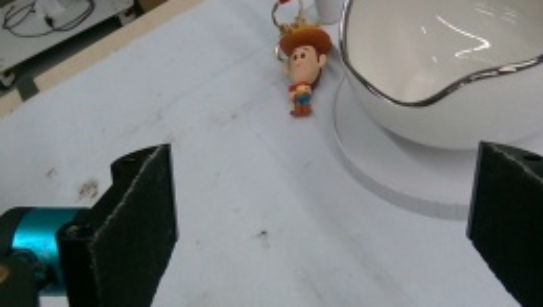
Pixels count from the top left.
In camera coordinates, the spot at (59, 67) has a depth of 539 mm.
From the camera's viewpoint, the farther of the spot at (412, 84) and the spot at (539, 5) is the spot at (412, 84).
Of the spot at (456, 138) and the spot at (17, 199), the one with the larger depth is the spot at (17, 199).
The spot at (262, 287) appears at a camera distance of 253 mm.
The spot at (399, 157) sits 266 mm from the camera.
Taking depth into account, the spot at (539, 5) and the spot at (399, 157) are 111 mm apart.
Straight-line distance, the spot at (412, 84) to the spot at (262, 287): 162 mm.
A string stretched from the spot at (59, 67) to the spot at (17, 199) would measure 223 mm.
